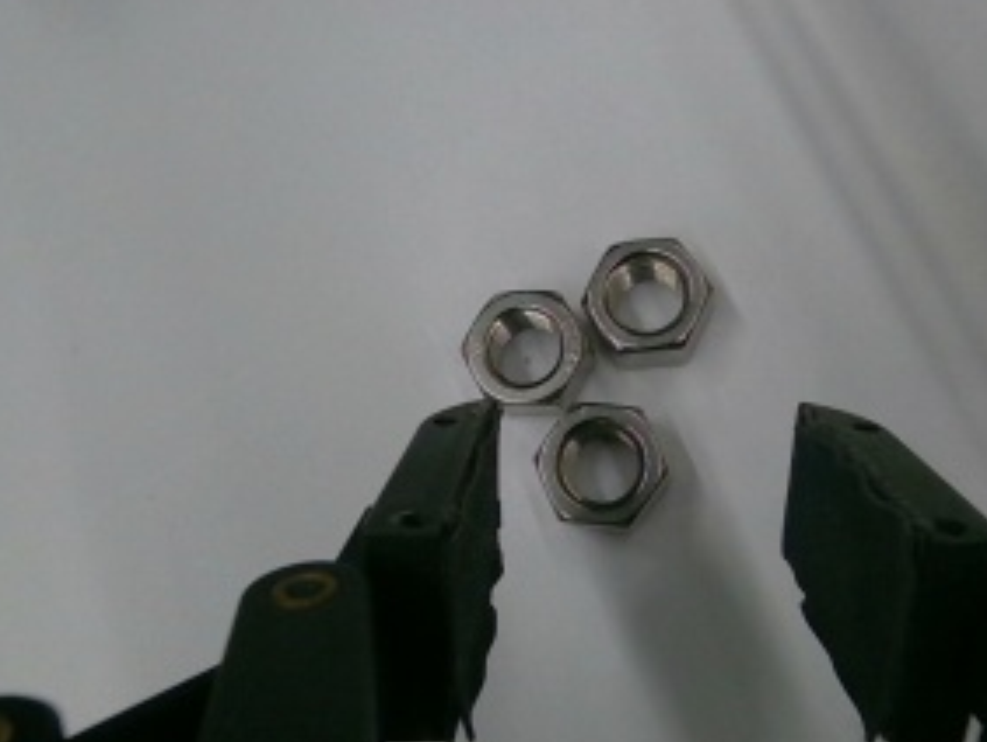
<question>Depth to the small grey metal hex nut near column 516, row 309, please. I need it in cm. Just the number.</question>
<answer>14.3</answer>
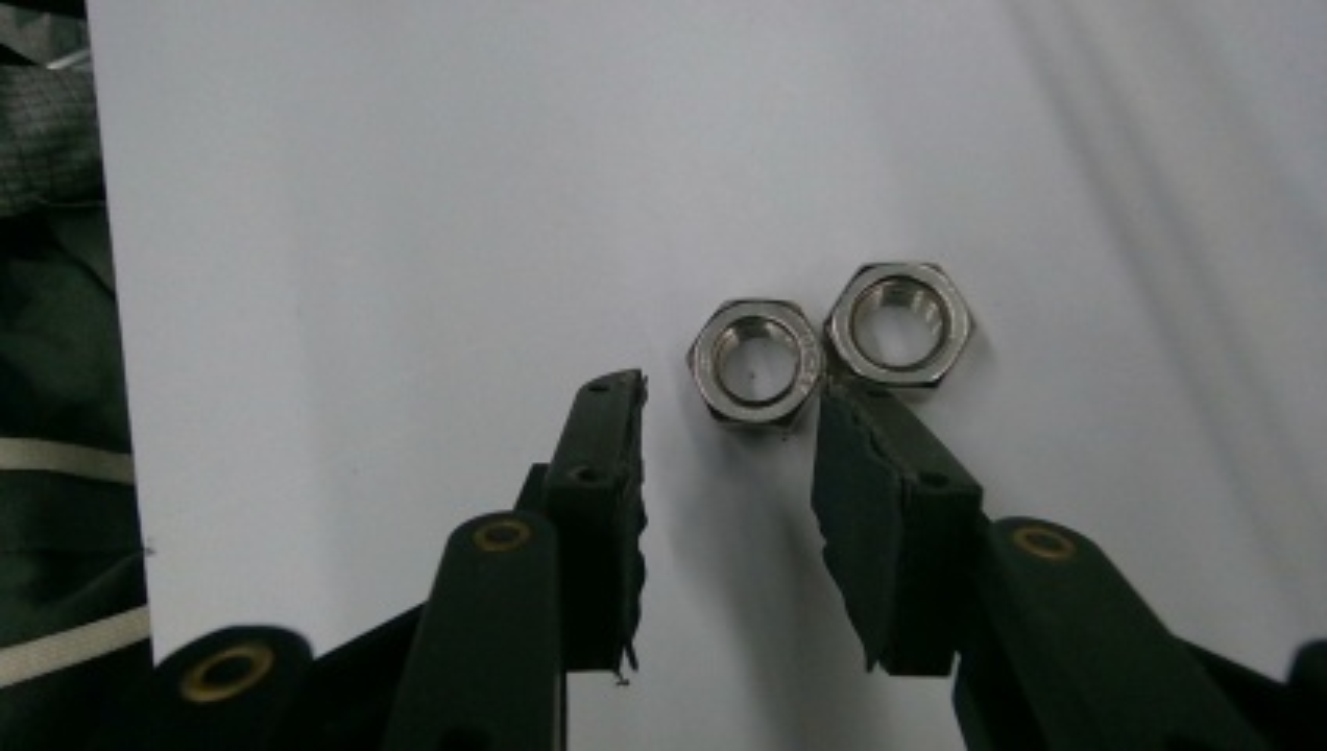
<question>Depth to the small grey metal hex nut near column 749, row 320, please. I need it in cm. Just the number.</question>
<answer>11.9</answer>
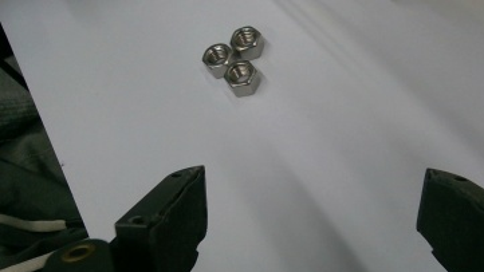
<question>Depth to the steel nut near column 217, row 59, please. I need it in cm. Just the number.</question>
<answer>21.6</answer>
